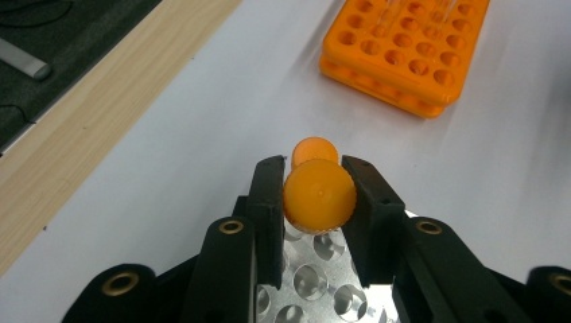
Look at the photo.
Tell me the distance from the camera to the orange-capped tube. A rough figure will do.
Approximately 8 cm
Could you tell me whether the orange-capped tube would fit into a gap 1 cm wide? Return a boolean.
False
